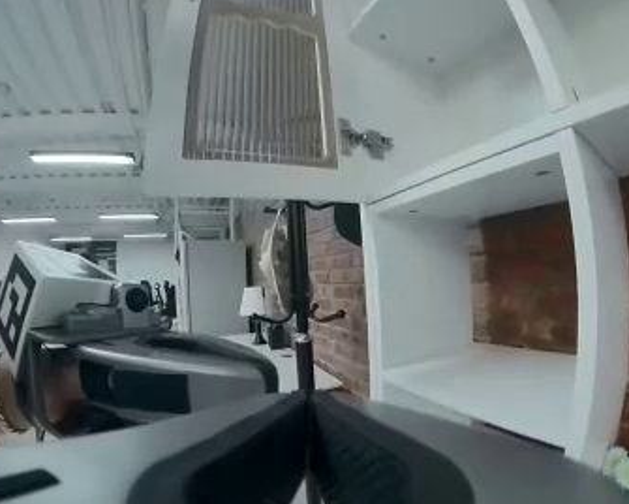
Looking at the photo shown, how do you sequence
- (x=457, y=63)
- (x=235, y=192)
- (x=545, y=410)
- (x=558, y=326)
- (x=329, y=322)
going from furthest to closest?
(x=329, y=322), (x=457, y=63), (x=558, y=326), (x=235, y=192), (x=545, y=410)

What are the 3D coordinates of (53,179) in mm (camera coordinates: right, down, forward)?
(-4189, -1178, 3476)

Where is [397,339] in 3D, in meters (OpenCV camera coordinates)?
(0.125, 0.131, 0.407)

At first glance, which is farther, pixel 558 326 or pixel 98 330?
pixel 558 326

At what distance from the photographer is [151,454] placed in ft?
0.158

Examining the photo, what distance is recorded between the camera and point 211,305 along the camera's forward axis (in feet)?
7.408

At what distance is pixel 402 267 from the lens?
0.424 metres

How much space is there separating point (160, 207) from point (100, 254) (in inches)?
64.45

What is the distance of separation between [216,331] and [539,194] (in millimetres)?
2350

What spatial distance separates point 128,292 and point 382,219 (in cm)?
34.4

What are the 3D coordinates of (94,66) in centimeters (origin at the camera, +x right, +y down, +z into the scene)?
(-187.1, -159.9, 178.4)

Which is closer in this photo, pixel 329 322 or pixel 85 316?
pixel 85 316

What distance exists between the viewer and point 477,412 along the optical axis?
9.59 inches

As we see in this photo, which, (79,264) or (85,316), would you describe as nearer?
(85,316)

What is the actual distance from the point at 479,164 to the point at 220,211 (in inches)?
122.48

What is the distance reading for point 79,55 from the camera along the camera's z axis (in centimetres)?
160.5

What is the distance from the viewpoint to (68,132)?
2426 mm

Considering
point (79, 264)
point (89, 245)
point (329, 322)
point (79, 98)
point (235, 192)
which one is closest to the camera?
point (79, 264)

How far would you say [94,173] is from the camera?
3.458 metres

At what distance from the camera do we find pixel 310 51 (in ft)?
1.343

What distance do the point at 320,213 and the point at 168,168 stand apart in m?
0.966

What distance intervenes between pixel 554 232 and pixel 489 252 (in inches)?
5.57

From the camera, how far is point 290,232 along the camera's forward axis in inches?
31.50
